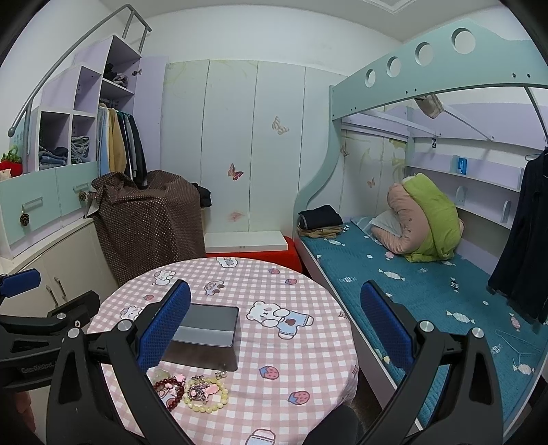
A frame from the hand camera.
Input: how far is the empty grey metal tin near (206, 332) from the pink checked cloth near (301, 342) in real life
Use cm.
Output: 18cm
Input: how far is the teal cover near (427, 294) from the surface at (309, 63) in real life
Use cm.
Output: 188cm
Input: how far is the surface at (148, 241) from the surface at (237, 54) in real life
Use cm.
Output: 155cm
Input: how far is the surface at (265, 273) from the surface at (305, 100) in real life
Use cm.
Output: 149cm
Input: how far is the surface at (326, 100) from the surface at (163, 205) in real life
Use cm.
Output: 148cm
